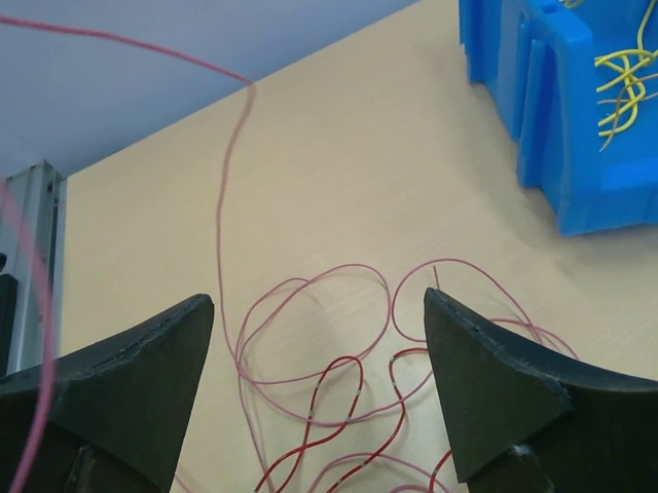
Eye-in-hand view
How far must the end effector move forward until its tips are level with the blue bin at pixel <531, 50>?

About 0.115 metres

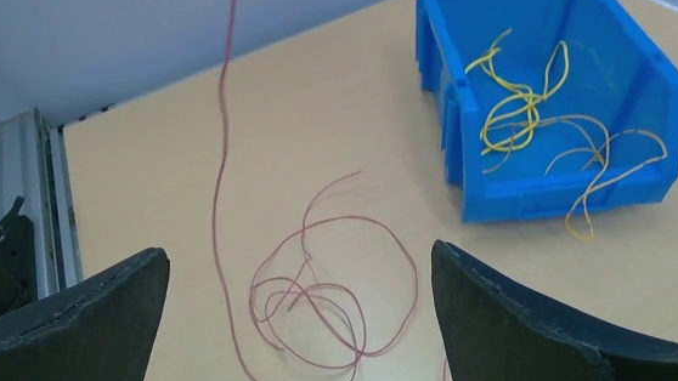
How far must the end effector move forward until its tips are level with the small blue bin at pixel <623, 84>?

About 0.222 metres

